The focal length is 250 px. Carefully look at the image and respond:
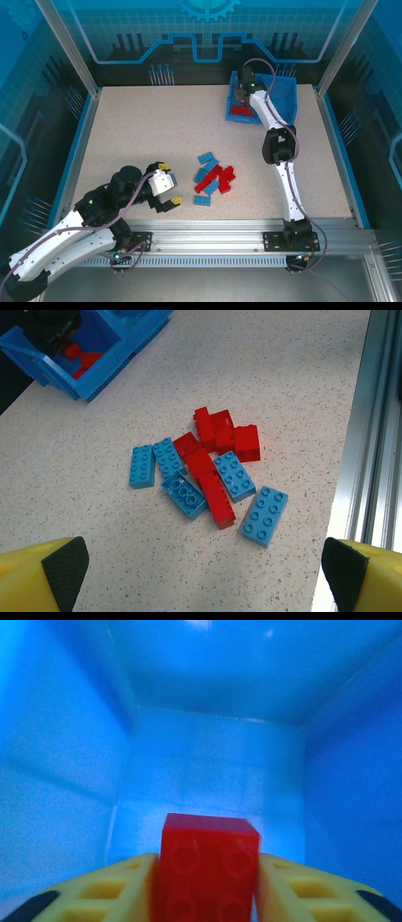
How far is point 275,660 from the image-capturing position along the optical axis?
0.394ft

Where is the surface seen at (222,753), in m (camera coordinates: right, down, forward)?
(0.014, -0.014, 0.176)

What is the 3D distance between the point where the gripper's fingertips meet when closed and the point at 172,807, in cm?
7.7

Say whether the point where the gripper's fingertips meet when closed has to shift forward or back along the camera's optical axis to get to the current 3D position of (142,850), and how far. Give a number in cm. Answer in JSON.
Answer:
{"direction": "forward", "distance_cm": 6.5}

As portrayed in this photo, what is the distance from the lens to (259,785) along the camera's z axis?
0.566 feet

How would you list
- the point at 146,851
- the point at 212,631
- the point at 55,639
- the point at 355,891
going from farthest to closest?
1. the point at 146,851
2. the point at 212,631
3. the point at 55,639
4. the point at 355,891

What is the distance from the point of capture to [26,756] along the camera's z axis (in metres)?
0.079

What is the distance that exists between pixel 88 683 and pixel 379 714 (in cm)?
12.9

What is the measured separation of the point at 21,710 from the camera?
0.245ft

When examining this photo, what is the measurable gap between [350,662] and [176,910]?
12.9cm

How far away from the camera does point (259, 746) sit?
0.178 m

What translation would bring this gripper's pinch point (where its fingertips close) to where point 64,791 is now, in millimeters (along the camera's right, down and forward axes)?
(-59, -27, 10)

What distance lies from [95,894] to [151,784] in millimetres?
102

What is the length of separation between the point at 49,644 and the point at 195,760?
109mm

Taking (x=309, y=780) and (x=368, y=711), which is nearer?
(x=368, y=711)

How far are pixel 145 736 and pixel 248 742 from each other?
2.92 inches

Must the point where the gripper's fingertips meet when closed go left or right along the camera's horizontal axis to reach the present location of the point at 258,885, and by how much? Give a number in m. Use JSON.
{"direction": "right", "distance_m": 0.018}

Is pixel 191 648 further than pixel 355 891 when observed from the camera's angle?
Yes

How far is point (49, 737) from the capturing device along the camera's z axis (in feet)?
0.293

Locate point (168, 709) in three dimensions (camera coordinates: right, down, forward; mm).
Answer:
(-24, -46, 176)

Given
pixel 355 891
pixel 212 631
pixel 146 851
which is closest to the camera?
pixel 355 891

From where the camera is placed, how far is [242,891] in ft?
0.261

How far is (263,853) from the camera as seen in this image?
8.7 centimetres

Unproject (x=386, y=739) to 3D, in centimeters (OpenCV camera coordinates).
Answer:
(7.7, -1.4, 10.1)

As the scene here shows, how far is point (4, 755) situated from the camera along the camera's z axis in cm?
7.0

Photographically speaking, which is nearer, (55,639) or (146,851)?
(55,639)

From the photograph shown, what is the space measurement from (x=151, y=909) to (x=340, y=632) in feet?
0.420
